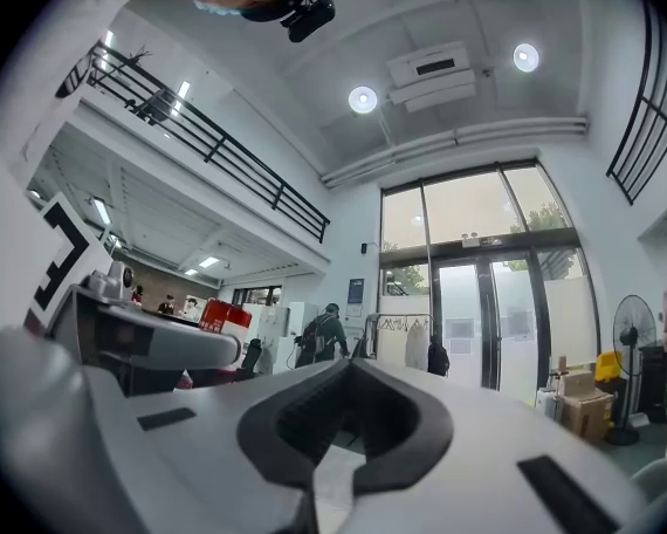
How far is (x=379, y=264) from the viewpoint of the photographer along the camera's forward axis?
10.606 ft

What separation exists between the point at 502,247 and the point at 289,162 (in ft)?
14.132

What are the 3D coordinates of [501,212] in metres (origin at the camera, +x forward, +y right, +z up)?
(2.201, 2.840, 0.971)

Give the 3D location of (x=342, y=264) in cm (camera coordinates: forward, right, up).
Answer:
(343.9, 17.0, 5.6)

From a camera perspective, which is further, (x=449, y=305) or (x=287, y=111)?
(x=287, y=111)

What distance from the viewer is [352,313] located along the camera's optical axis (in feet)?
9.486

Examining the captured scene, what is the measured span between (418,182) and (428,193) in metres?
0.466

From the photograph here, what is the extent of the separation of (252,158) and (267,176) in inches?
16.06

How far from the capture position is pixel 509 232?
202.6 cm

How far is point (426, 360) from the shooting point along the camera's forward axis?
189.6 centimetres

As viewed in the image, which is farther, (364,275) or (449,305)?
(364,275)

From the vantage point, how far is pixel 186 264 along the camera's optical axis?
456.4 cm

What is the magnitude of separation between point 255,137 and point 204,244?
2.348 m

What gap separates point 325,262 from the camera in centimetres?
366.4

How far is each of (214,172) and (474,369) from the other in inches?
172.05

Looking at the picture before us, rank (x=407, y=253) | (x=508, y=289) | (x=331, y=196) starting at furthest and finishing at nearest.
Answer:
(x=331, y=196) > (x=407, y=253) > (x=508, y=289)

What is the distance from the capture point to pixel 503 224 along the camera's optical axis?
2125 millimetres

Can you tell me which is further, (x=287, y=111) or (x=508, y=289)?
(x=287, y=111)

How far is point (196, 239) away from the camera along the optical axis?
11.162ft

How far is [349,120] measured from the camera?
3512 millimetres

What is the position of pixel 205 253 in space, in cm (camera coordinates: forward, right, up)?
(390.3, -315.2, 34.3)

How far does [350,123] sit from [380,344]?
4814mm

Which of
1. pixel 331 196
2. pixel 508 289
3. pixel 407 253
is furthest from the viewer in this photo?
pixel 331 196
